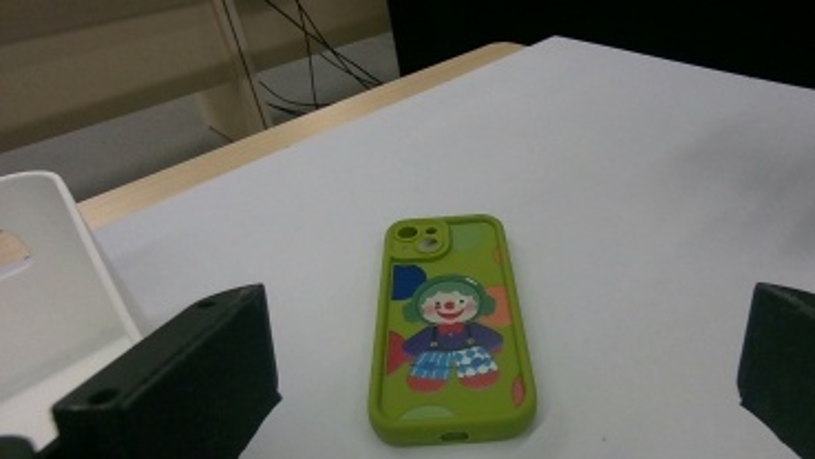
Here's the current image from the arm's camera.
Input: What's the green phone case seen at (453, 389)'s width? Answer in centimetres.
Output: 7.4 cm
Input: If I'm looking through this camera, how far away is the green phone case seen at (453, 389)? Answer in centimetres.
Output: 22.0 cm
